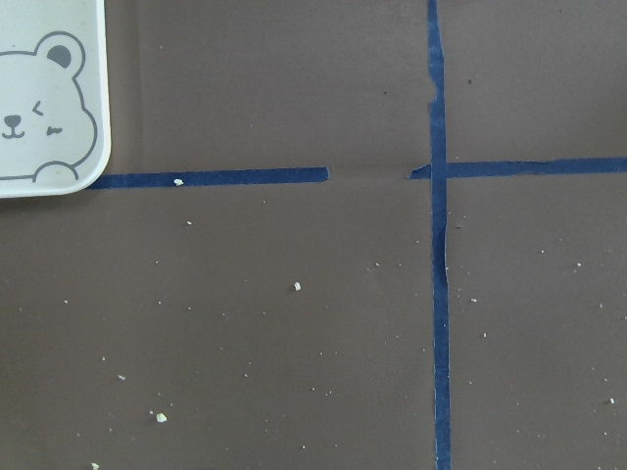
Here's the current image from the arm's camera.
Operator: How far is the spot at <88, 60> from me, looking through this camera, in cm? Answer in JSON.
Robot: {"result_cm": 30.6}
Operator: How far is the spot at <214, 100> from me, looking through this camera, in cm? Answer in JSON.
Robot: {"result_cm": 30.4}
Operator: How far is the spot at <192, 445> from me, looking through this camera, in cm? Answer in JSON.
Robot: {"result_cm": 30.6}
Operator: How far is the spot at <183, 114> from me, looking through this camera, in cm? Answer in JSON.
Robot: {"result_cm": 30.5}
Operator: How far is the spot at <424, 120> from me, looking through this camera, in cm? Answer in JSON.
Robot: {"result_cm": 29.7}
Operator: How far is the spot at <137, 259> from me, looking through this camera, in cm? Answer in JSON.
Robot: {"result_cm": 30.8}
